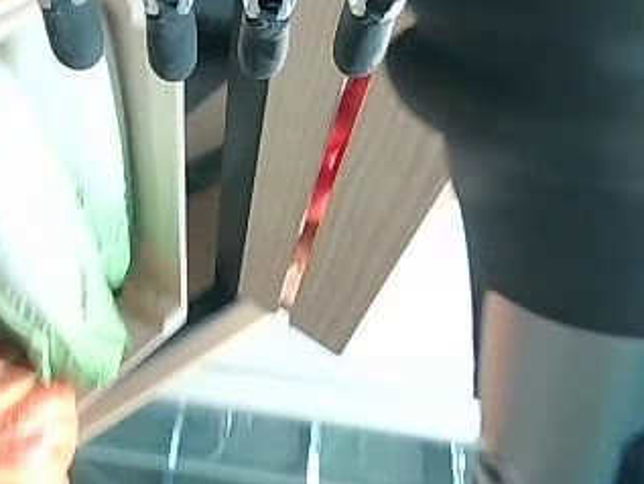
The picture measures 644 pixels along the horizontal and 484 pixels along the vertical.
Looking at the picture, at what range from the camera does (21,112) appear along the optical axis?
0.281m

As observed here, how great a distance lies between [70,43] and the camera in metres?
0.149

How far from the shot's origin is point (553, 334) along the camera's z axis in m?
0.072

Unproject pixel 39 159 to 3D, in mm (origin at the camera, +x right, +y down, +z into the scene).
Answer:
(-143, -42, 305)

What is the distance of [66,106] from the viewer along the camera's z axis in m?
0.309

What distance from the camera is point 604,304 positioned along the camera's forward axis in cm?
6.6

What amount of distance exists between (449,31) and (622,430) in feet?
0.162

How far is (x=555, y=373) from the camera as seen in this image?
0.246ft

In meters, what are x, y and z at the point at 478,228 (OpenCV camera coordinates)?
(0.016, -0.001, 0.069)

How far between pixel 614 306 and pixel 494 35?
0.095 ft

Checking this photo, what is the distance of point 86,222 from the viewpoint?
0.381 metres

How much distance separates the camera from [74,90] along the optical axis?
0.305m

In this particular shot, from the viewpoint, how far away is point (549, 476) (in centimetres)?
8.4

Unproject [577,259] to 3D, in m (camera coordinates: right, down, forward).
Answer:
(0.023, 0.002, 0.064)
